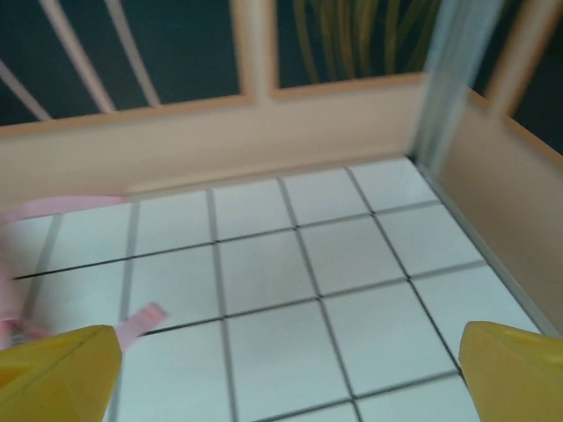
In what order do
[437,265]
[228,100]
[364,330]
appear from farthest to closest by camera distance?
[228,100]
[437,265]
[364,330]

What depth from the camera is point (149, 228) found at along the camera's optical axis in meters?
0.435

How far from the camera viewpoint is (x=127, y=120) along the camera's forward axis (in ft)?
1.402

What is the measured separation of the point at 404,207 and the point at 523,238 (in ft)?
0.444

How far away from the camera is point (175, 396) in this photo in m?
0.298

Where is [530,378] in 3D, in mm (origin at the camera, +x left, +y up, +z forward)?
(-49, -32, 67)

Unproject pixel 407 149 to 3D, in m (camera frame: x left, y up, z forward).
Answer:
(-0.201, 0.103, 0.549)

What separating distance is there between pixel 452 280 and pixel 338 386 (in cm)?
17.1

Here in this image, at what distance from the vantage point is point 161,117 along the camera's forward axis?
0.434 metres

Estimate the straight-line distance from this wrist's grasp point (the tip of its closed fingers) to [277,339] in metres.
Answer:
0.253

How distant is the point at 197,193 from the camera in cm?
47.7

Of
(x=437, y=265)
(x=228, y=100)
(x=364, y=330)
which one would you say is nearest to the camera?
(x=364, y=330)

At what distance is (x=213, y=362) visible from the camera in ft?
1.040

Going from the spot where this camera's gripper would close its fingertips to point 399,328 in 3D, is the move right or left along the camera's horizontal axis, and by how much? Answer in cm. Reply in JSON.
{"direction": "right", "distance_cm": 11.3}

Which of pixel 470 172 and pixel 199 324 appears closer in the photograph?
pixel 199 324

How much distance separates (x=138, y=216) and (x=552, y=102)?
48.6cm

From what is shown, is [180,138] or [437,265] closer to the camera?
[437,265]

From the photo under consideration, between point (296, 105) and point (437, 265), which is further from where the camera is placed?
point (296, 105)

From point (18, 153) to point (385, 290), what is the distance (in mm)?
466

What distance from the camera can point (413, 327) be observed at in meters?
0.336

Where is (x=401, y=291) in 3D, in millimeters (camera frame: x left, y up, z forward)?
(-126, -81, 364)

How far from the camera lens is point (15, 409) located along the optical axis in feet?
0.197

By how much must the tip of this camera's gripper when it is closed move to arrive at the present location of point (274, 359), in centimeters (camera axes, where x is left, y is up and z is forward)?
(0.9, -9.8, 22.5)

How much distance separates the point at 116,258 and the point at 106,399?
13.73 inches

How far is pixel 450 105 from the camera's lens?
476 mm

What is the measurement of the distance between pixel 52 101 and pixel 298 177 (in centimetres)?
31.4

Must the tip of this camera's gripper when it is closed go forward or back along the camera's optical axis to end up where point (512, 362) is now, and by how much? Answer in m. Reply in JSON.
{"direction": "back", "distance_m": 0.021}
